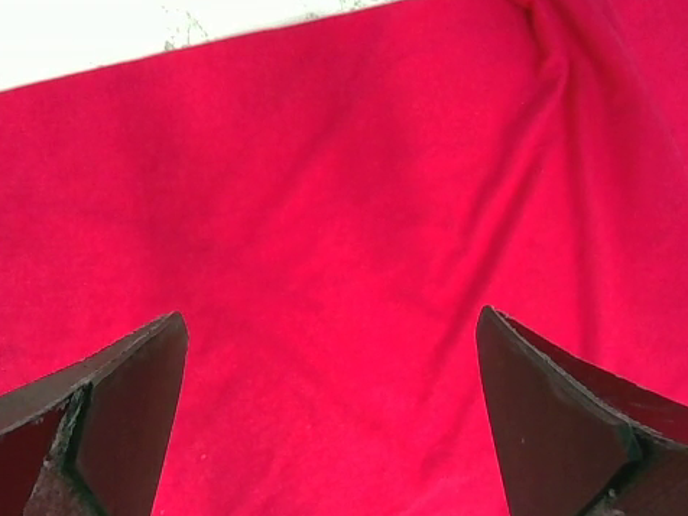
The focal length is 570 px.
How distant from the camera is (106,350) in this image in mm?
115

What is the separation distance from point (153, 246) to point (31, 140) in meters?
0.074

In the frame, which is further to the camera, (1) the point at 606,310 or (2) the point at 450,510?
(1) the point at 606,310

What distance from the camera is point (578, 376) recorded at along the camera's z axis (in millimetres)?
99

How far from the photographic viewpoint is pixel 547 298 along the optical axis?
0.349 metres

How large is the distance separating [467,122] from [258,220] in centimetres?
13.3

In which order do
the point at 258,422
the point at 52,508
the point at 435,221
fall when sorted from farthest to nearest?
1. the point at 435,221
2. the point at 258,422
3. the point at 52,508

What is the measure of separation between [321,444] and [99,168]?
0.186m

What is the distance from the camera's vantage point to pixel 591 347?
362 millimetres

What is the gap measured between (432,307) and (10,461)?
0.274 m

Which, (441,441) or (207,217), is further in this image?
(441,441)

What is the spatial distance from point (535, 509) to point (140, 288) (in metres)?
0.223

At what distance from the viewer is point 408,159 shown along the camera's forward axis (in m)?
0.317

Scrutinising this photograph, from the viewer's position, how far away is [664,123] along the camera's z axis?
1.183ft

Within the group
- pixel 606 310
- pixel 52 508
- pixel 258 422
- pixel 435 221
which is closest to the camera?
pixel 52 508

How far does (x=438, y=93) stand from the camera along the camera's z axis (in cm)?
31.9

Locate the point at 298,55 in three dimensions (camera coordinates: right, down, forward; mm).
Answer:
(-24, -106, 294)

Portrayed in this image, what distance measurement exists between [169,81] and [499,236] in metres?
0.202

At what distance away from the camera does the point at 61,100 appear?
262 mm

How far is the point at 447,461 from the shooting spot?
0.337 m

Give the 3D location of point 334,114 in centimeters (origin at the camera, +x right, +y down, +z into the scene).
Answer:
(-0.5, -7.6, 30.2)

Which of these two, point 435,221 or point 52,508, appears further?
point 435,221

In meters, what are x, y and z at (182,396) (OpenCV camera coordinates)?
(-0.083, 0.071, 0.290)
